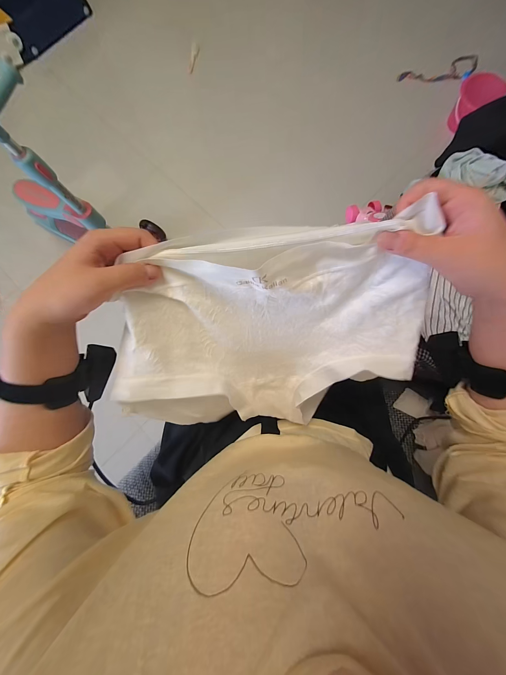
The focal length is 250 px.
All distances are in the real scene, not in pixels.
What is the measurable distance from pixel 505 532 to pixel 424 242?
26.5 centimetres

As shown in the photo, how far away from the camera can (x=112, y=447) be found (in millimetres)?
839

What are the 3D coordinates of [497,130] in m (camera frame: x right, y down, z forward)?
(0.563, -0.476, 0.578)

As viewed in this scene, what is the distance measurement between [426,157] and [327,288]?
52.62 inches

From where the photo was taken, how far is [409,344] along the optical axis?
0.268 m

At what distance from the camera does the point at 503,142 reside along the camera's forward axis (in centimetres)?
56.3

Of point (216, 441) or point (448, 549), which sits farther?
point (216, 441)

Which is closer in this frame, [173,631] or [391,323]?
[173,631]

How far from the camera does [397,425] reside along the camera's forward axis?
537 mm

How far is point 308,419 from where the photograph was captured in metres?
0.384

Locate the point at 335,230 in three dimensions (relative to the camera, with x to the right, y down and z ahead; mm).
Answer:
(74, -96, 225)

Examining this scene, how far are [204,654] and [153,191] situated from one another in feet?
8.266

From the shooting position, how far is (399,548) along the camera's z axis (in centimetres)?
19.3

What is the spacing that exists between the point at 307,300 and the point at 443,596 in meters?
0.245

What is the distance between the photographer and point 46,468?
263mm

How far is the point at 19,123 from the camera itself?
1.250m

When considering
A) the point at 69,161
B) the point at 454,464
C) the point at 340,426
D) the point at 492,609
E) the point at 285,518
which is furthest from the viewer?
the point at 69,161

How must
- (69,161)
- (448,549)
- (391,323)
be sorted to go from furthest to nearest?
(69,161) > (391,323) > (448,549)

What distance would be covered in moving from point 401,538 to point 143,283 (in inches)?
12.15

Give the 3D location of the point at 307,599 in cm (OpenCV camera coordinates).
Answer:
(3.6, 17.5, 16.8)

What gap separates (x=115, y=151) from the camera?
1.773 m

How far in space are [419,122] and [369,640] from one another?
1.617 metres

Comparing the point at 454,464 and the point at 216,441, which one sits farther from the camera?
the point at 216,441
